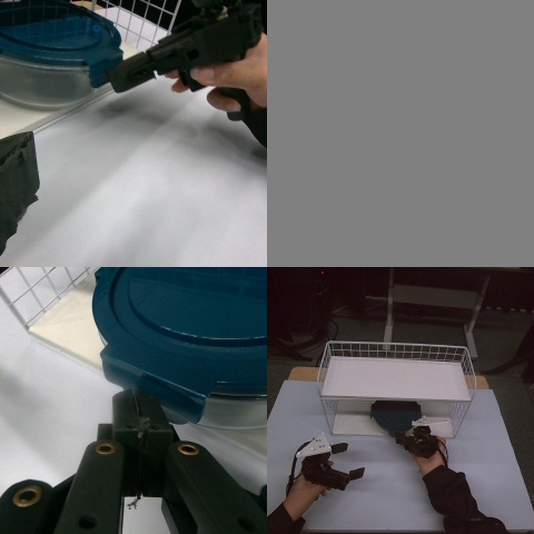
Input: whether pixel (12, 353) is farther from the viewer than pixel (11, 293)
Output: nope
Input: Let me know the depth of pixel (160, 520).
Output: 0.140 metres
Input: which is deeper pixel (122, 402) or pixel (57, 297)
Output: pixel (57, 297)
